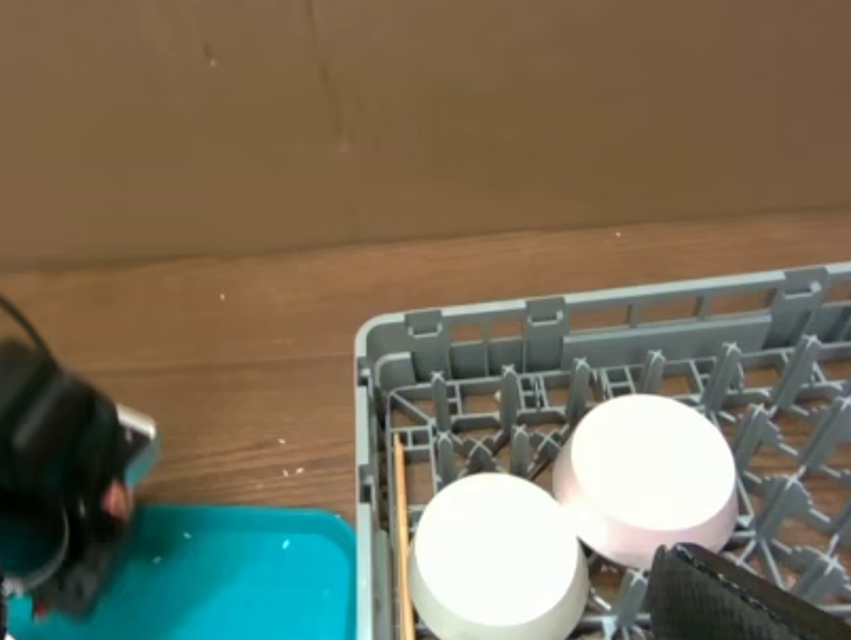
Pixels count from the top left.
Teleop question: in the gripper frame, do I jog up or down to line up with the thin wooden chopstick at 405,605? Go down.
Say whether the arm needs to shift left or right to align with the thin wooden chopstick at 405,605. Right!
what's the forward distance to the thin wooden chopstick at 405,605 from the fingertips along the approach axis Close to 27.7 cm.
